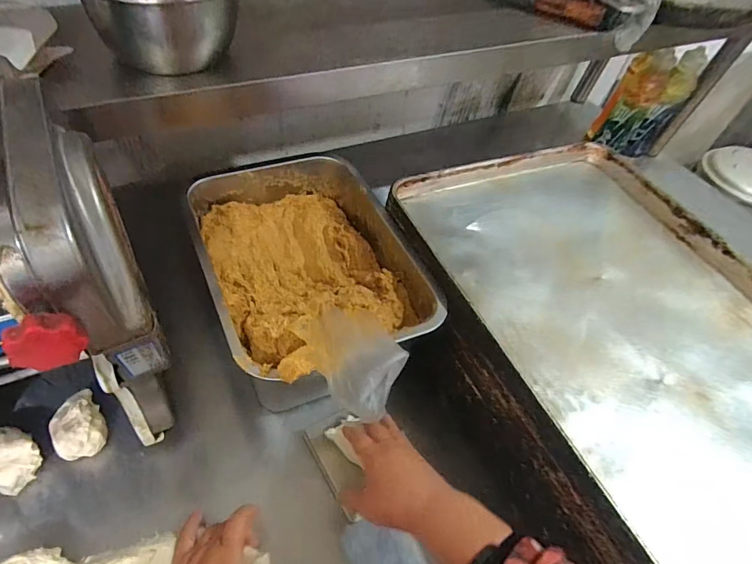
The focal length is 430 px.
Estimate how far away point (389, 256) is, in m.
0.536
